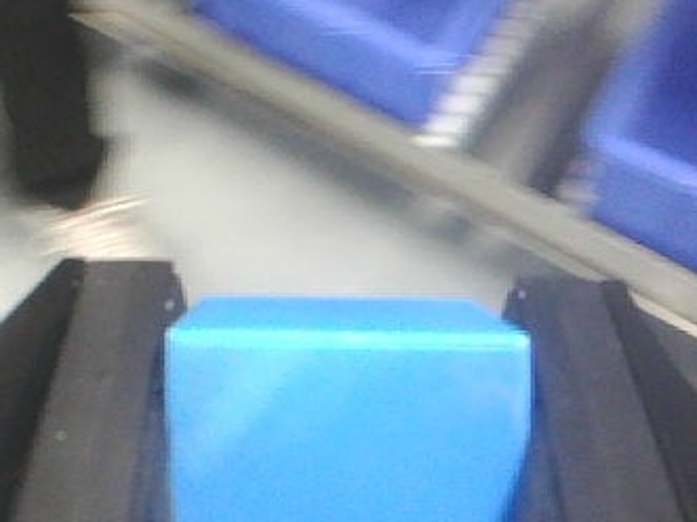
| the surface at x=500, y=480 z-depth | 10 cm |
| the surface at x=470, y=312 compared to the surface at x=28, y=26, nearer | the surface at x=470, y=312 |
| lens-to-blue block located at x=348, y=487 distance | 10 cm |
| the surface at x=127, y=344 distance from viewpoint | 10 cm |
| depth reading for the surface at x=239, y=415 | 10 cm |
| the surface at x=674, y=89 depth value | 120 cm |
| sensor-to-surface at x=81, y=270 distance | 11 cm |
